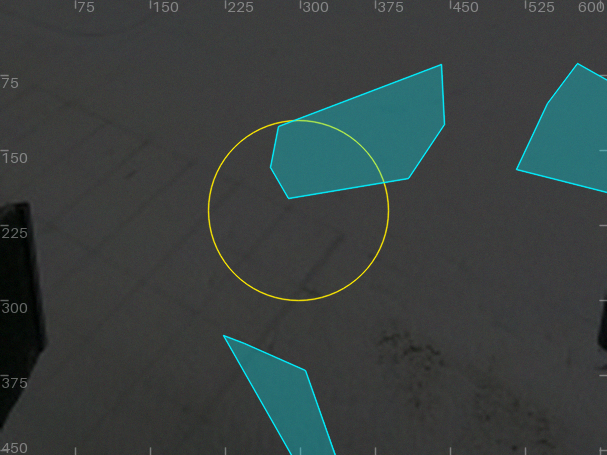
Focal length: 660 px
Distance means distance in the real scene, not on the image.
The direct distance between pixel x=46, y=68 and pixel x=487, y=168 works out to 17 centimetres.
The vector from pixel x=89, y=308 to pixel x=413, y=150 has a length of 12 centimetres.
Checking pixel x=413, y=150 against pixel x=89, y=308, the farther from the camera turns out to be pixel x=413, y=150.
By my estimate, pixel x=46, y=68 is 26 centimetres from the camera.
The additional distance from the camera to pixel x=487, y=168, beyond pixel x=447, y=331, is 4 centimetres.
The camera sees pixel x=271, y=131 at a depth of 24 centimetres.
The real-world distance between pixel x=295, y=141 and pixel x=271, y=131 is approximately 1 centimetre.
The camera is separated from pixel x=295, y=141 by 23 centimetres.
